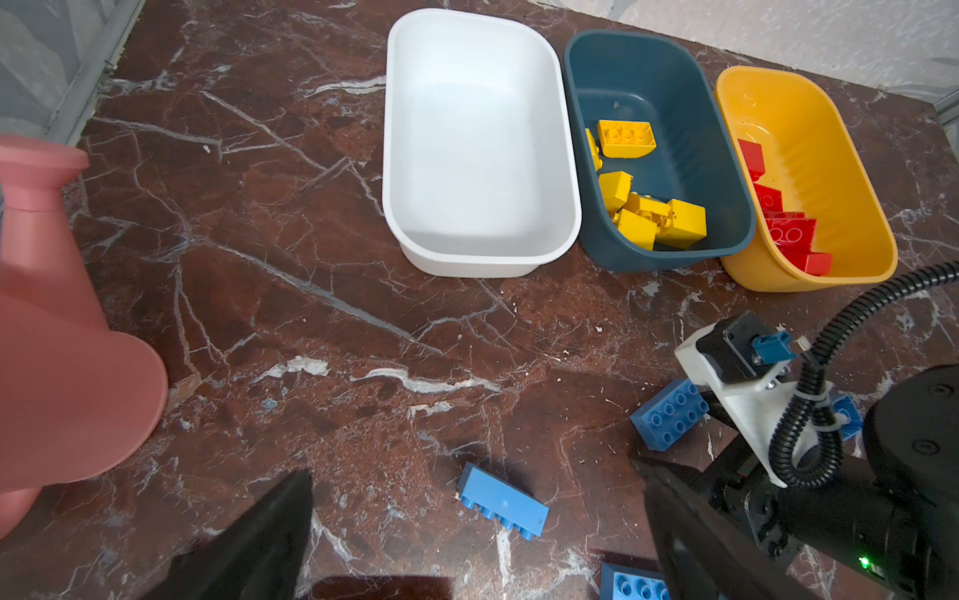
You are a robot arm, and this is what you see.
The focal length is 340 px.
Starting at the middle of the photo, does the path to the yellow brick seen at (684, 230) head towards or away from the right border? Towards.
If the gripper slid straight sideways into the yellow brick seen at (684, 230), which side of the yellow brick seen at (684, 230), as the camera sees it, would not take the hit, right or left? Right.
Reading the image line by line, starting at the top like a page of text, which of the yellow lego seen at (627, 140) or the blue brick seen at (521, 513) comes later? The blue brick.
